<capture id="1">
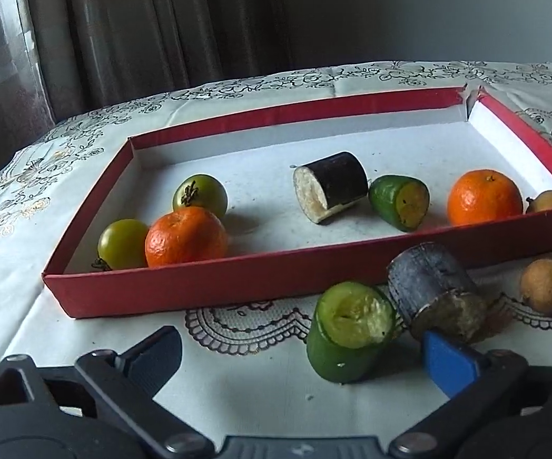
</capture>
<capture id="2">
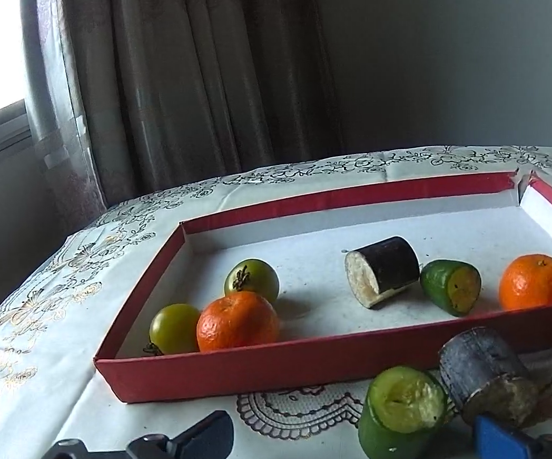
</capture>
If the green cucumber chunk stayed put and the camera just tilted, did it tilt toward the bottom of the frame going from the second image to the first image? Yes
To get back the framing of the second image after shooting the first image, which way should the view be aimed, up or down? Up
